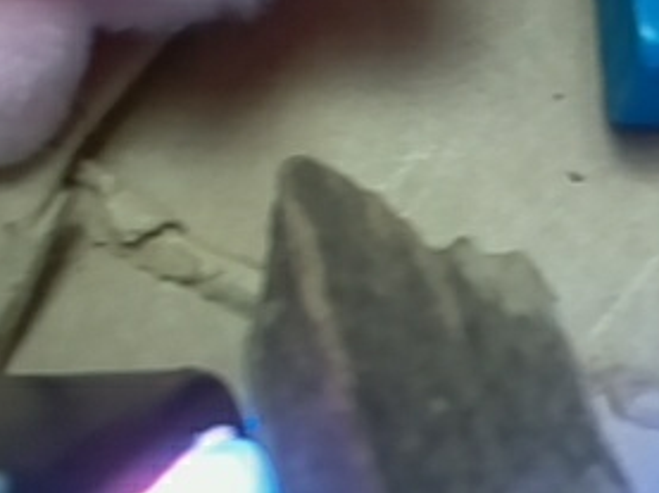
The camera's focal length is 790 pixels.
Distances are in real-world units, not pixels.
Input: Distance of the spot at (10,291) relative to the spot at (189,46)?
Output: approx. 1.1 inches
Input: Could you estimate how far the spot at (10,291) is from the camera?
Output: approx. 2.9 inches
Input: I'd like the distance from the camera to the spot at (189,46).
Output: approx. 3.2 inches
